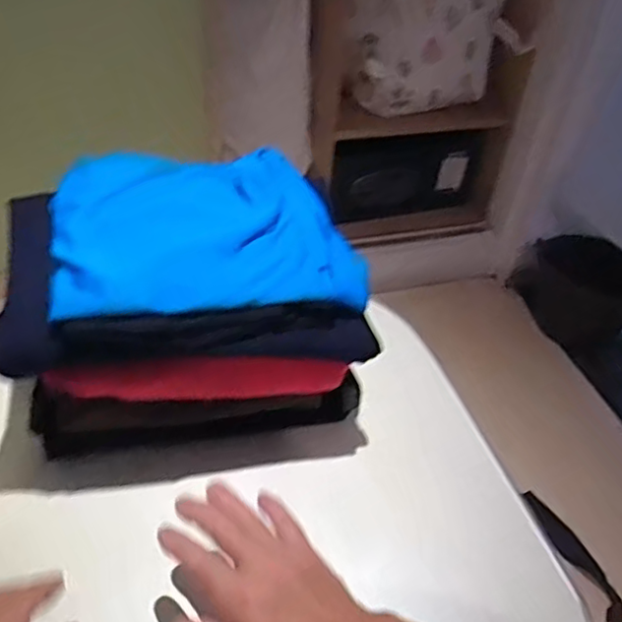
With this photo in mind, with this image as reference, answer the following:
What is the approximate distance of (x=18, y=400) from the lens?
679 millimetres

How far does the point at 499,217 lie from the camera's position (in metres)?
1.81

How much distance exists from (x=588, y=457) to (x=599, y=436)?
52mm

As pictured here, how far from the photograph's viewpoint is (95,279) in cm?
51.5

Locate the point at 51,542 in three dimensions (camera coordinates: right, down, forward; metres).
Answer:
(-0.235, 0.210, 0.586)

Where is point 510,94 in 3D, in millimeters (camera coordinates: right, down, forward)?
(481, -522, 1565)

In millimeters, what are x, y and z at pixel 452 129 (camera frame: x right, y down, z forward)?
(350, -451, 1607)

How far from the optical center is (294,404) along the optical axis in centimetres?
62.7

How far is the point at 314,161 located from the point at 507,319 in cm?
63.5

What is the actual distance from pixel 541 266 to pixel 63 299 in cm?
125.9

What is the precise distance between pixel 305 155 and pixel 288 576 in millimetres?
1285

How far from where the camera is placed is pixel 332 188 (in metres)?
1.62

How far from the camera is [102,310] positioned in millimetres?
499

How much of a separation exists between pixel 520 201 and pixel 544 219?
0.08m

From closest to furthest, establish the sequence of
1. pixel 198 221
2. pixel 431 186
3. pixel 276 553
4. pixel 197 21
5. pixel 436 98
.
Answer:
pixel 276 553 < pixel 198 221 < pixel 197 21 < pixel 436 98 < pixel 431 186

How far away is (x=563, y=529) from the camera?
4.049 feet

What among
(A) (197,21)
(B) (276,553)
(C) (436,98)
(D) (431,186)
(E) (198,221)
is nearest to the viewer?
(B) (276,553)

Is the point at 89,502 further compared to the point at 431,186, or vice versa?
the point at 431,186

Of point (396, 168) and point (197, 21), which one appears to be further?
point (396, 168)

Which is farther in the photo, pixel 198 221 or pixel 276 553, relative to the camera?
pixel 198 221

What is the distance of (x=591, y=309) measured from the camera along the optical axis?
1.46 meters

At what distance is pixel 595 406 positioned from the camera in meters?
1.43

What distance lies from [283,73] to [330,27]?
0.14m
